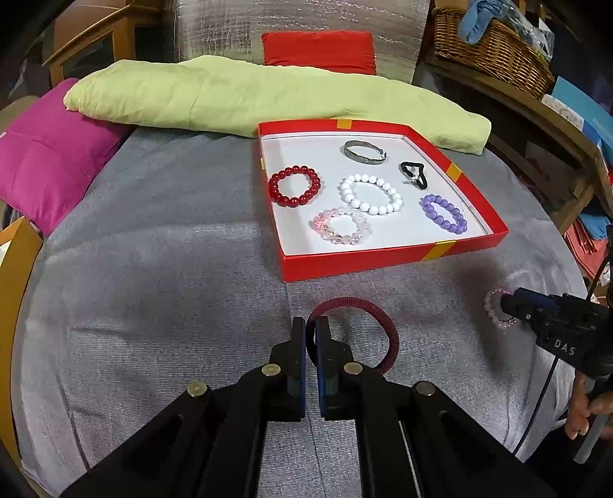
From the viewpoint of this photo, the spot at pixel (334,457) is 109 millimeters away.
The distance between the lens and the spot at pixel (456,135) is 367 millimeters.
The segment joining the spot at pixel (199,203) and the spot at pixel (334,457) has a length of 258 millimeters.
Seen from the camera, the spot at pixel (363,240) lies at a depth of 205 millimeters.
From the viewpoint of this photo, the spot at pixel (191,77) is 257 millimeters away.
Relative to the camera, the spot at pixel (397,258) sits at a depth of 183 millimeters.
The estimated depth of the spot at pixel (114,259) from the camera is 178 millimeters.
